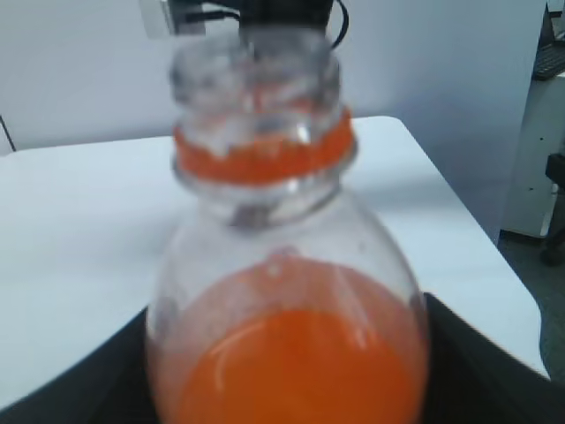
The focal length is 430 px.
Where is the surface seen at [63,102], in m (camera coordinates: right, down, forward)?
(-0.313, -0.136, 0.624)

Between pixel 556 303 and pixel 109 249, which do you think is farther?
pixel 556 303

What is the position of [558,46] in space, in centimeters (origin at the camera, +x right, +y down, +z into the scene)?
(85.9, -47.1, 136.4)

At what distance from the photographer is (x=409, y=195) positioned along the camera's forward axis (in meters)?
0.46

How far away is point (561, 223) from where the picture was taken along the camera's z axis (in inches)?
56.96

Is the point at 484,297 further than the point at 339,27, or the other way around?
the point at 339,27

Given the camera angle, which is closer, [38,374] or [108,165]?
[38,374]

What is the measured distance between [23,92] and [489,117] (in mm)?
670

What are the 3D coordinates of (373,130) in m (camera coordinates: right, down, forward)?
(0.128, -0.094, 0.609)

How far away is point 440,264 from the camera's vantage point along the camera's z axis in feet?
1.21

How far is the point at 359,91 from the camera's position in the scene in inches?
25.16

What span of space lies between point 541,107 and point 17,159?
1.27m

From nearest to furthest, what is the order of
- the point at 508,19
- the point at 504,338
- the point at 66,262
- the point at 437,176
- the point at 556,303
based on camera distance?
the point at 504,338 < the point at 66,262 < the point at 437,176 < the point at 508,19 < the point at 556,303

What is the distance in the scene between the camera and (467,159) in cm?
69.3

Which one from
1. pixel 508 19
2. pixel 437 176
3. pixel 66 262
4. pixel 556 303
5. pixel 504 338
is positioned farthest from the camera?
pixel 556 303

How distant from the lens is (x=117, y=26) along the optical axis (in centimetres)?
57.9

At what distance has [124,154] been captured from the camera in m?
0.60

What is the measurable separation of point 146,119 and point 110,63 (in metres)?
0.09

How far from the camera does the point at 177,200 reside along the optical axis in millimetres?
491

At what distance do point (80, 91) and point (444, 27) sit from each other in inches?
20.05

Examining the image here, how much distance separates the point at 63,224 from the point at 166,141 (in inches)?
8.28

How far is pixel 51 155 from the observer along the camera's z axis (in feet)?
2.02

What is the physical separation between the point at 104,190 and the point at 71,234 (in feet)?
0.29
